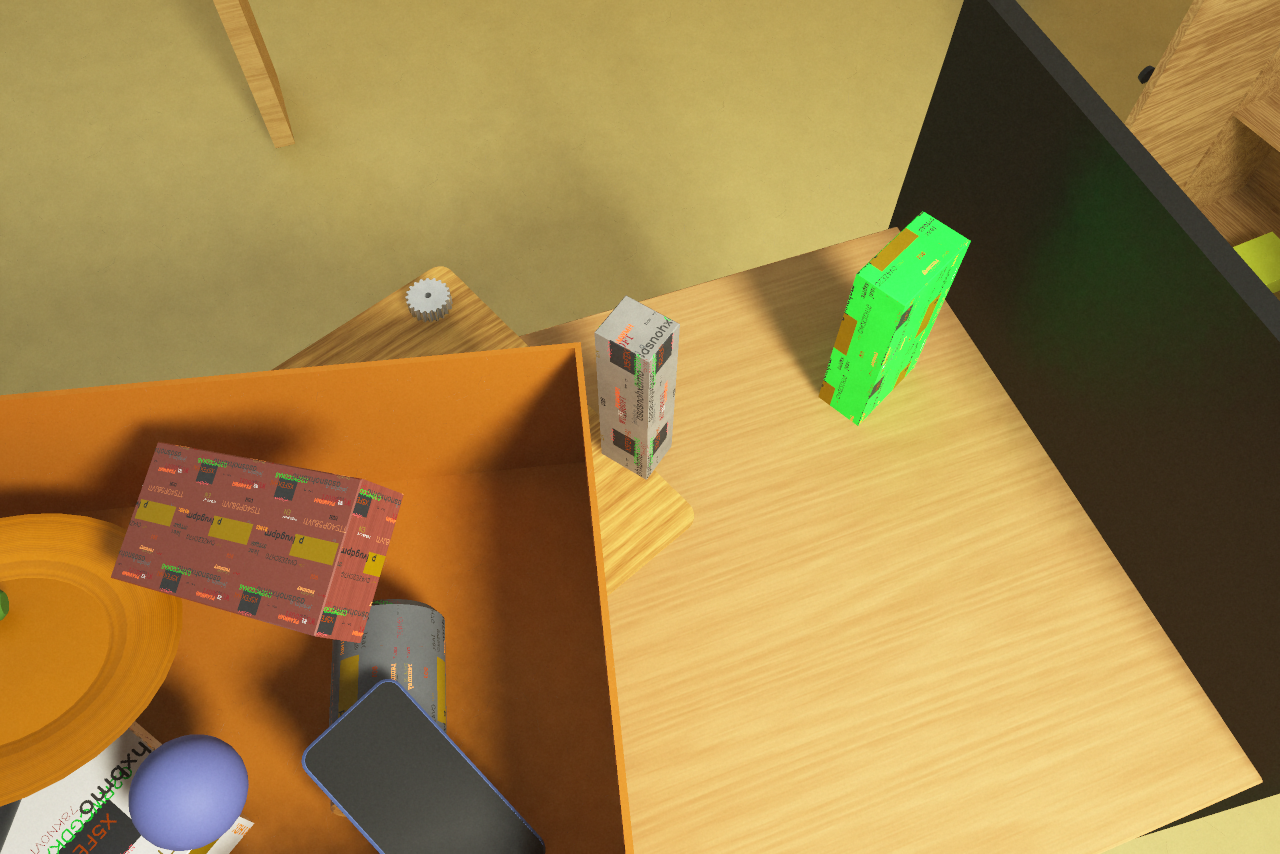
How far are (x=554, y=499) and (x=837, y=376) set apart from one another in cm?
25.8

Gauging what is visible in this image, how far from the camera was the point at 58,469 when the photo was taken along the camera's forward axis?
73.1 cm

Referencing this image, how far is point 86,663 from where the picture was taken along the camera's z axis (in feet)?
2.019

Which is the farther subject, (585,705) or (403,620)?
(585,705)

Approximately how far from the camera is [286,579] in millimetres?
556

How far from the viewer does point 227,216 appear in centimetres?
194.5

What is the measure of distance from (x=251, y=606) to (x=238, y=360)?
133.0 centimetres

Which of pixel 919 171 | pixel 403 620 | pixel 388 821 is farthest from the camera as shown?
pixel 919 171

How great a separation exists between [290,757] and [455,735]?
11.8cm

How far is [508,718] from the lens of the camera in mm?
709

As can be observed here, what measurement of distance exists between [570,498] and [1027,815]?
0.411m

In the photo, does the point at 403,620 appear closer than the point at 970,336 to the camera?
Yes

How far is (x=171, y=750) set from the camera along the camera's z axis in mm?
583

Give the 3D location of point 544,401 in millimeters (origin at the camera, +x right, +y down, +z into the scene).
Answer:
(-72, -19, 728)

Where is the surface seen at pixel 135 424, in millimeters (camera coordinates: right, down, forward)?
(-360, -2, 692)

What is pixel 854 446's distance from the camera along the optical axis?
0.833 meters

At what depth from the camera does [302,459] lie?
2.494 ft

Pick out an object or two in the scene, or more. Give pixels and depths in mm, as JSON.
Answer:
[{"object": "box", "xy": [260, 539], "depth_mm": 573}]
